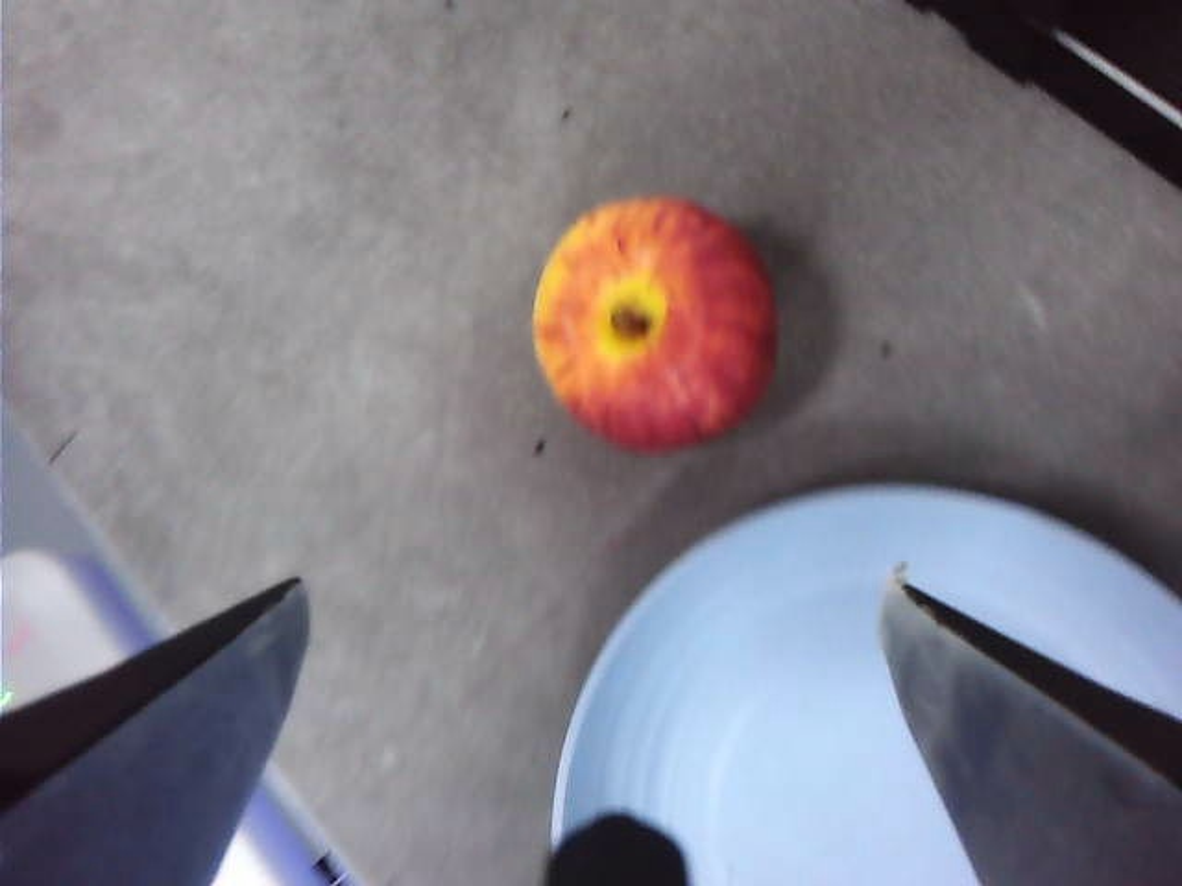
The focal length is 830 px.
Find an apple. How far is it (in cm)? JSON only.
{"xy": [654, 309], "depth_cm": 21.7}
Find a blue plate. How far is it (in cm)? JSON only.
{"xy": [735, 720], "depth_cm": 25.9}
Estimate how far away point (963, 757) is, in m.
0.110
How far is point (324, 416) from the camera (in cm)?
31.1
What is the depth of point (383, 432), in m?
0.304
